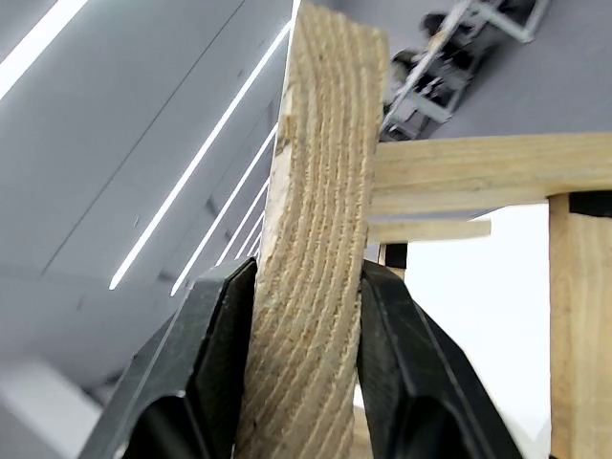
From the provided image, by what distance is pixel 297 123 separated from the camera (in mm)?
84

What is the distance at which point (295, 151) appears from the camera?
3.35 inches

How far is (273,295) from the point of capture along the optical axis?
0.072 metres

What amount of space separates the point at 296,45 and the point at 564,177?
120mm

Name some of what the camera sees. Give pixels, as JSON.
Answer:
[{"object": "crossbar", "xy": [477, 172]}]

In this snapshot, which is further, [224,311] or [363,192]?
[363,192]

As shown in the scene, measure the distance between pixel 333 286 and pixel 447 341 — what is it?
2.8 cm

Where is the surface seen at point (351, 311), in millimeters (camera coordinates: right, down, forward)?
(12, 16, 73)

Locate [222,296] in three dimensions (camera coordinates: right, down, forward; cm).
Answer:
(-1.8, 1.1, 6.7)

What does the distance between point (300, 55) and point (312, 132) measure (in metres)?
0.021

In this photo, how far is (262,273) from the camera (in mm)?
73

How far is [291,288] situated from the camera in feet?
0.239

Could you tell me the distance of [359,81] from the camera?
3.37 inches

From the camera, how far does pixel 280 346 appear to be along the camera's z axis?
71 millimetres

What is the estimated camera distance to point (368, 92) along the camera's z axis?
0.286 feet
